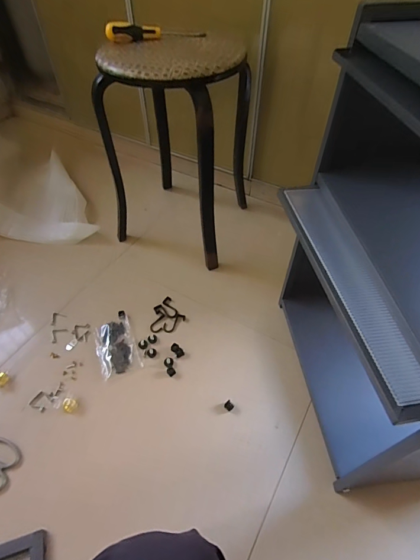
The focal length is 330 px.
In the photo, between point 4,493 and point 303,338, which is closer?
point 4,493

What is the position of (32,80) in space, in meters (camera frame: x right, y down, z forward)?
(-0.763, -0.857, 1.419)

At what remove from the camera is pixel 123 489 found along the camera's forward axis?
581 mm

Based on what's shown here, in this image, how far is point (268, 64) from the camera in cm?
90.1

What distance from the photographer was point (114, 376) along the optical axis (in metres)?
0.688

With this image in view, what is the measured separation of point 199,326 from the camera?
0.764 meters

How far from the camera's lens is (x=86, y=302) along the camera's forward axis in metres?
0.818

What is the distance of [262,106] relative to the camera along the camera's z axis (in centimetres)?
97.0

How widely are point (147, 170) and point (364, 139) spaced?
859mm

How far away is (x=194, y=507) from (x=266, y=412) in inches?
7.99

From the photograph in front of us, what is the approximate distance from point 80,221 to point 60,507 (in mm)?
722

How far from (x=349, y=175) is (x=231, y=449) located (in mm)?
517

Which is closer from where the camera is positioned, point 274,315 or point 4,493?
point 4,493

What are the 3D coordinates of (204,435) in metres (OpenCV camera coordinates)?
(-0.011, 0.295, 0.627)

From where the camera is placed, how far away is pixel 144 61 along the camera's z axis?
1.961ft

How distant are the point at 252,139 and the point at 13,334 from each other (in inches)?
30.65

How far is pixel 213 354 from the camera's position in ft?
2.334

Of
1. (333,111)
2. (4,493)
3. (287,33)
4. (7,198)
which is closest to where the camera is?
(333,111)

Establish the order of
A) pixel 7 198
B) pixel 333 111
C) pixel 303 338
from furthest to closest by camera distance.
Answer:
pixel 7 198, pixel 303 338, pixel 333 111

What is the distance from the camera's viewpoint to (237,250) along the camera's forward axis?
108.9cm

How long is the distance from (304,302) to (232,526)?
43.5 centimetres

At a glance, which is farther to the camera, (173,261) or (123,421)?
(173,261)

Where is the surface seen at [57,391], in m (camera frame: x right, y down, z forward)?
(-0.310, 0.226, 0.671)
